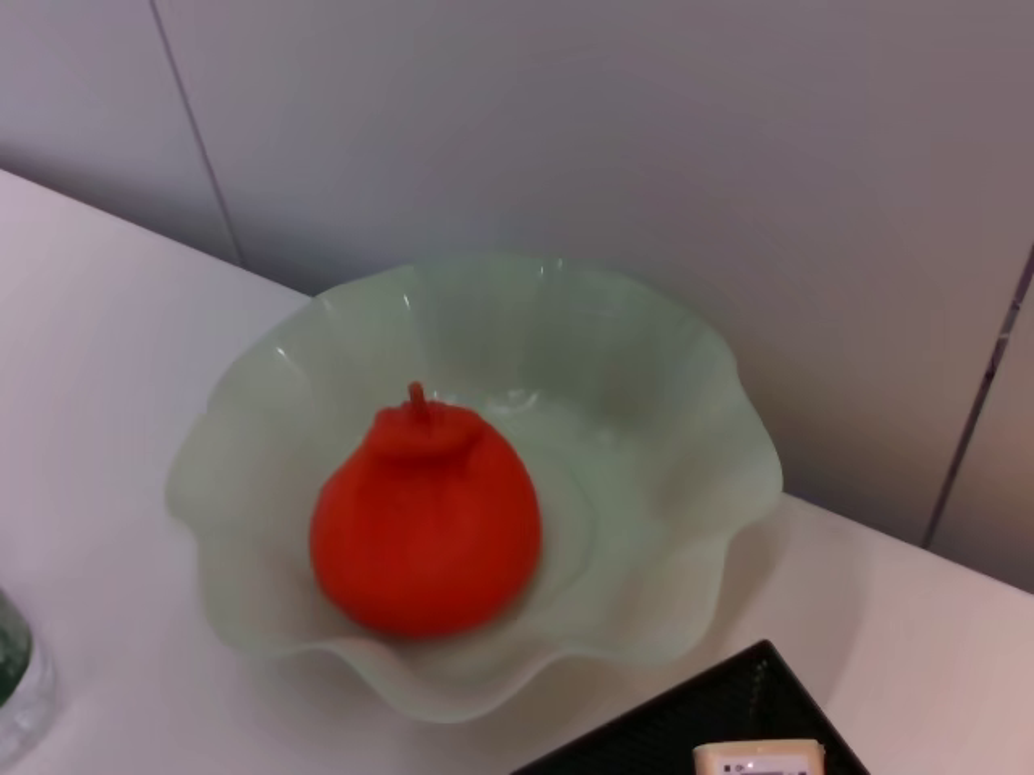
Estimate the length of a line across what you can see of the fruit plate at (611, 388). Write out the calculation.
True size ≈ 20.6 cm
Edges: (199, 562), (749, 400)
Apparent size = √((749 − 199)² + (562 − 400)²) = 573 px
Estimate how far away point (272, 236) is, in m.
0.545
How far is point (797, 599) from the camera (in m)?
0.368
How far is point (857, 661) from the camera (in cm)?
35.0
